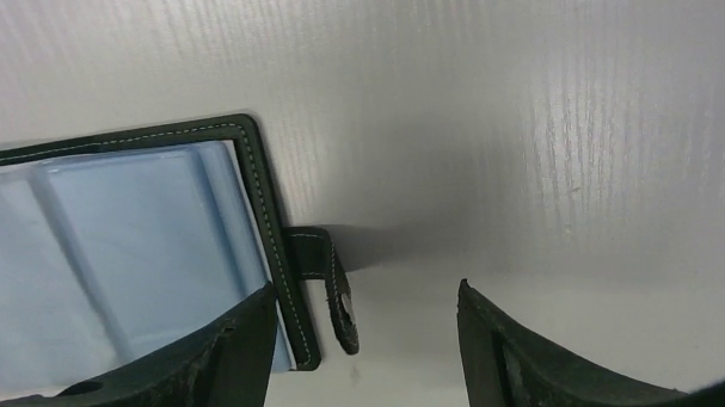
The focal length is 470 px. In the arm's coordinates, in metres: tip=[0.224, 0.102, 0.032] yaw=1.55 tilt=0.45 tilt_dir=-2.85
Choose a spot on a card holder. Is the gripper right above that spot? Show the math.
Card holder: at (295, 253)
Where the gripper would land: (377, 268)
Gap right in the picture ≈ -0.029 m
Gap up in the picture ≈ 0.005 m
Picture right, in the arm's axes = (cos(yaw), sin(yaw)) = (cos(1.55), sin(1.55)) = (0.021, 1.000)
Picture up, in the arm's axes = (-sin(yaw), cos(yaw)) = (-1.000, 0.021)
Move = gap right · picture right + gap up · picture up = -0.029 · (0.021, 1.000) + 0.005 · (-1.000, 0.021) = (-0.006, -0.029) m
New position = tip + move = (0.224, 0.102) + (-0.006, -0.029) = (0.218, 0.073) m
Distance to move = √((-0.006)² + (-0.029)²) = 0.030 m
Lined up (within 0.02 m)? 0.030 ≥ 0.02, so no
